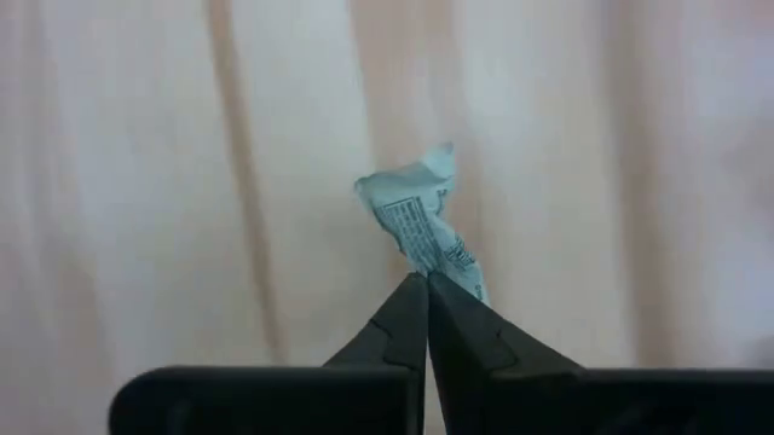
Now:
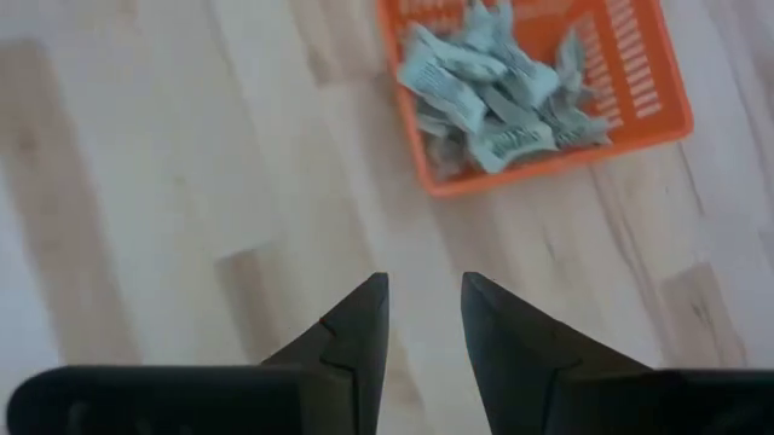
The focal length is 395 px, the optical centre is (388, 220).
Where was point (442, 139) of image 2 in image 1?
out of view
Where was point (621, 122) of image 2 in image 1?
out of view
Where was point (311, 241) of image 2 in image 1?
out of view
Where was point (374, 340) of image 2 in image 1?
on the gripper
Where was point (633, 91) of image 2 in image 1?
out of view
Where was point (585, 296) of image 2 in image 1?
out of view
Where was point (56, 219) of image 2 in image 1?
out of view
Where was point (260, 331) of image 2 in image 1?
[635, 73]
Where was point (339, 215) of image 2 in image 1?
out of view
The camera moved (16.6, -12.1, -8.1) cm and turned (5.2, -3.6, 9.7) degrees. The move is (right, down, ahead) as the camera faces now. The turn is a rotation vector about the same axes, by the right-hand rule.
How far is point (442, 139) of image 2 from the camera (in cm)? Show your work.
Same point in image 1: out of view, so can't triangulate
Depth by eye ≈ 24.7 cm
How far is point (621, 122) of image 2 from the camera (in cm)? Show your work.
Same point in image 1: out of view, so can't triangulate
Depth by eye ≈ 24.0 cm
